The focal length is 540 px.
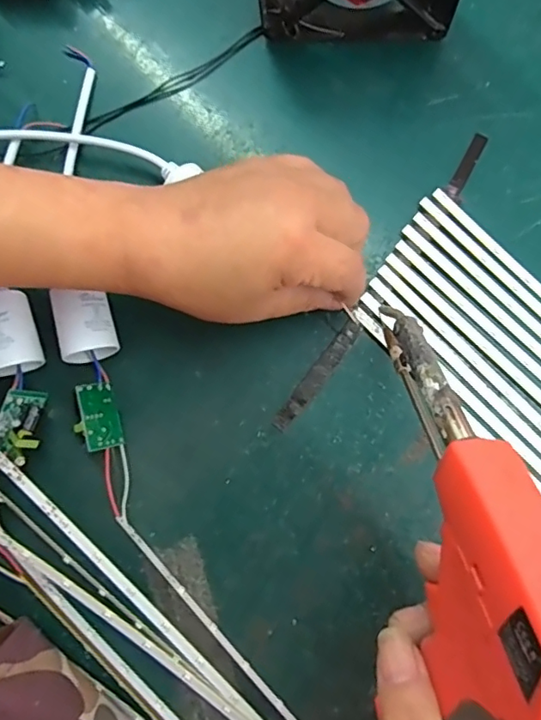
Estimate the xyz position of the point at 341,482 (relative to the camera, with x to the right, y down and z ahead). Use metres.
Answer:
(0.041, 0.067, 0.305)

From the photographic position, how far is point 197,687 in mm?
286

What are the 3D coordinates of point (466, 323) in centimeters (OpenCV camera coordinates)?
(11.6, -2.2, 30.8)

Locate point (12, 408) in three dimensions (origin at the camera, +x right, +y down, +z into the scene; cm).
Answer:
(-13.7, 2.4, 30.2)

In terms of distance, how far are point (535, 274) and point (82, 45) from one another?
329 millimetres

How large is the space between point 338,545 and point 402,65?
300 millimetres

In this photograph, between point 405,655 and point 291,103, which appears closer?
point 405,655

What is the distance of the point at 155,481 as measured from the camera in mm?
317

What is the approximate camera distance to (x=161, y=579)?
1.014 feet

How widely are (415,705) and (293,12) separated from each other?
361 millimetres

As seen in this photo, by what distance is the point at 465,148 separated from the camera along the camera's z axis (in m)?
0.32

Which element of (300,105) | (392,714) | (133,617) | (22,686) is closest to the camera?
(392,714)

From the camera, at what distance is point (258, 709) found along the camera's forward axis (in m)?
0.30

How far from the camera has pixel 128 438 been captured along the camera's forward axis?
1.041ft

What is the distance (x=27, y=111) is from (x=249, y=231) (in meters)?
0.20

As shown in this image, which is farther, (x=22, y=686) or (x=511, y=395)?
(x=511, y=395)

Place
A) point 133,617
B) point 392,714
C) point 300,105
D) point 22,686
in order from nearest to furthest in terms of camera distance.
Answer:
1. point 392,714
2. point 22,686
3. point 133,617
4. point 300,105

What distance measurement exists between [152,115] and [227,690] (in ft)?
1.10

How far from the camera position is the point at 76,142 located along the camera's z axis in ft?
1.09

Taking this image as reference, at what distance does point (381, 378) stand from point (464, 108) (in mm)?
183

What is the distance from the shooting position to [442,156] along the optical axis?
0.32 meters

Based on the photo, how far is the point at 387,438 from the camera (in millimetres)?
305

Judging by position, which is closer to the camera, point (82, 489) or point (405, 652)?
point (405, 652)
